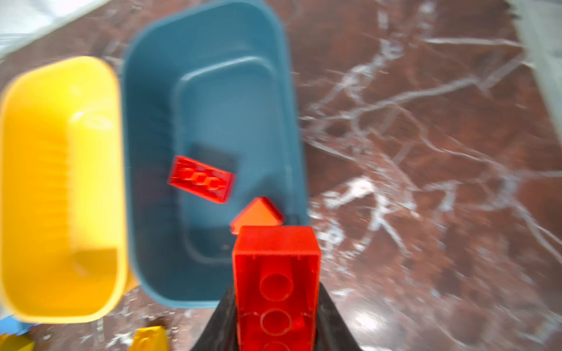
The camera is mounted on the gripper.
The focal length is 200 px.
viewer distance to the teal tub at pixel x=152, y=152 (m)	0.21
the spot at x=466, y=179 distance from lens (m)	0.19
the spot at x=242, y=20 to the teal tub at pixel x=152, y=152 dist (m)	0.15
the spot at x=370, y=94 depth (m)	0.21
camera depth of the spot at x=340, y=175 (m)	0.21
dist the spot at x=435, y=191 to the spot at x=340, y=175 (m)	0.09
